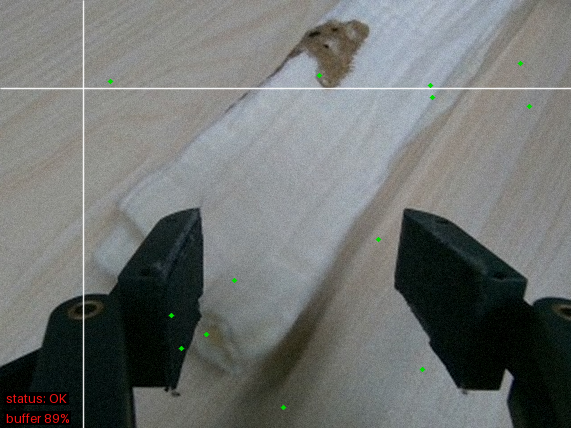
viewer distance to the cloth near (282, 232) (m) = 0.13
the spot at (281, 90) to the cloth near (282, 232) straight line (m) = 0.07
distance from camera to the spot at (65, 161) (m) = 0.15
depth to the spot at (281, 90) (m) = 0.17
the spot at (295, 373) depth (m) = 0.12
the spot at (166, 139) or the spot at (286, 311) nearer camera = spot at (286, 311)
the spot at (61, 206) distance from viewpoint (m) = 0.14
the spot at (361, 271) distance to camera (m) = 0.14
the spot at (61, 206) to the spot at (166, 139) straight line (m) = 0.05
